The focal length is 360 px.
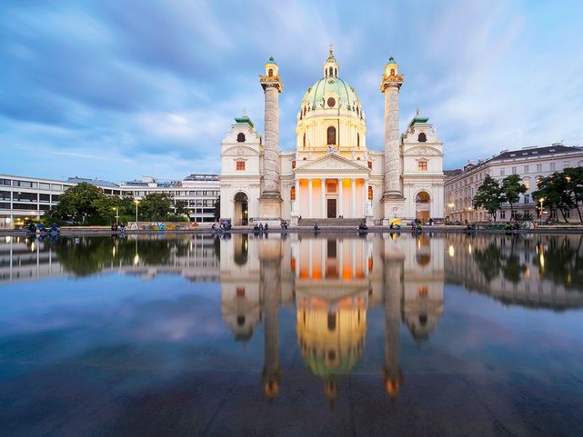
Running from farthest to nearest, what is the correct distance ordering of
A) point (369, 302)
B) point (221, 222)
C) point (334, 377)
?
point (221, 222) > point (369, 302) > point (334, 377)

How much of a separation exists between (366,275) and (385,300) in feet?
9.34

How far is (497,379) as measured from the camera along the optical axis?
3.24 metres

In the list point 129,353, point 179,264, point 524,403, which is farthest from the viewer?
point 179,264

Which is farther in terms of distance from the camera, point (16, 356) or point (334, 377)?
point (16, 356)

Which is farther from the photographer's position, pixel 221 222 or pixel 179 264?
pixel 221 222

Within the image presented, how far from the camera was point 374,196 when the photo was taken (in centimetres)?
6507

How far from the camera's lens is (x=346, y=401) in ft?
9.93

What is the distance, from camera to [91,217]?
60858 millimetres

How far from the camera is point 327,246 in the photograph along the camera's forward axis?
19.9 metres

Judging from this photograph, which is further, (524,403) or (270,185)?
(270,185)

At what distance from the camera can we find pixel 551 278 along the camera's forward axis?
856 centimetres

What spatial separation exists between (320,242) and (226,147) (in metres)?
46.6

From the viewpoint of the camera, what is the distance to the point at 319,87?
230 feet

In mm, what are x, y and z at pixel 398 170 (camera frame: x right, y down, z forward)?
(17660, -7801, 56361)

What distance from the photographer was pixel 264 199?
54952mm

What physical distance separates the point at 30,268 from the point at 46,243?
56.3 ft

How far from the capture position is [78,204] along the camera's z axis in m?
58.1

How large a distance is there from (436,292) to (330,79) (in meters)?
70.1

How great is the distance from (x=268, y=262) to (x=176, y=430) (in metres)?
10.4

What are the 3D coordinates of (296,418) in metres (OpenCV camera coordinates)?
(0.05, 1.56, 2.77)

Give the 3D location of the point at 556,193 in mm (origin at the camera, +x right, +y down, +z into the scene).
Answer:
(39041, -3772, 48222)

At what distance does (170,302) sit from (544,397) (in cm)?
613
